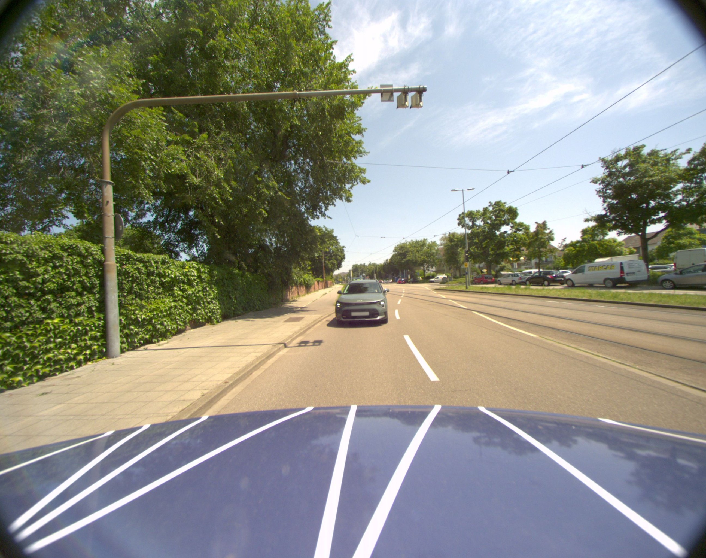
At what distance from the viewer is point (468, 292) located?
69.8 ft

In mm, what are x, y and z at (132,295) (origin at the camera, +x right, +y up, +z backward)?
(-5316, -319, -5939)

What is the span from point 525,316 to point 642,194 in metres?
16.1

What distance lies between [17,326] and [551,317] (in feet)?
43.1

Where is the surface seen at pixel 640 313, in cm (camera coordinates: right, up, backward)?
(979, -107, -847)

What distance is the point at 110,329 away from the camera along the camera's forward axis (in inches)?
200

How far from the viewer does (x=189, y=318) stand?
821cm

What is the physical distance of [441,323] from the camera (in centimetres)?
895

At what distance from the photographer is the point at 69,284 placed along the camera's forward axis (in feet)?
15.0

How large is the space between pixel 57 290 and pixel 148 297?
80.1 inches

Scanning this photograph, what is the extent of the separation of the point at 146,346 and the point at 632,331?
1222cm

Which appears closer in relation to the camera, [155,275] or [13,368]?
[13,368]

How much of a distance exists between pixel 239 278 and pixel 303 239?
4.07 metres

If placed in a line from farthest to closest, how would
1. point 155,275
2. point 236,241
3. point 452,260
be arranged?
point 452,260 → point 236,241 → point 155,275

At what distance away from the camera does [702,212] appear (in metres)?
15.4

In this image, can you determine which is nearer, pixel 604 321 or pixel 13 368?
pixel 13 368

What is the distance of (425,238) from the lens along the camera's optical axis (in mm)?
67636

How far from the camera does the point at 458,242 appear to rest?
38598mm

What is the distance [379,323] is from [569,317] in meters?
6.62

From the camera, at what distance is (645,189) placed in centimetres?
1642

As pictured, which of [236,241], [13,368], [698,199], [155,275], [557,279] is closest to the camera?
[13,368]

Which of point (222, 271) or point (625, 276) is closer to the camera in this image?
point (222, 271)

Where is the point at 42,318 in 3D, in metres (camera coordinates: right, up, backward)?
(-5.30, -0.63, -4.21)
